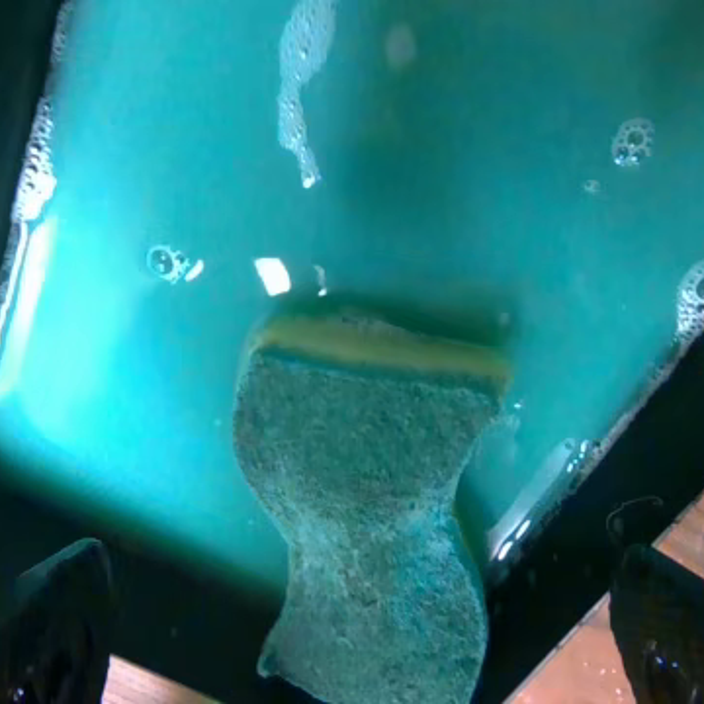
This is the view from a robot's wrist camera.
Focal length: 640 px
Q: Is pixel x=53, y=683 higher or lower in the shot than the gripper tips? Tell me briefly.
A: Pixel x=53, y=683 is lower in the shot.
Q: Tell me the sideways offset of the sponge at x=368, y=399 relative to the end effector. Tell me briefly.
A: From here, 2 millimeters to the right.
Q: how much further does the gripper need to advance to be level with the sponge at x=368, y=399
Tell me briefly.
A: 55 millimeters more.
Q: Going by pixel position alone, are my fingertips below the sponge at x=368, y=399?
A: Yes.
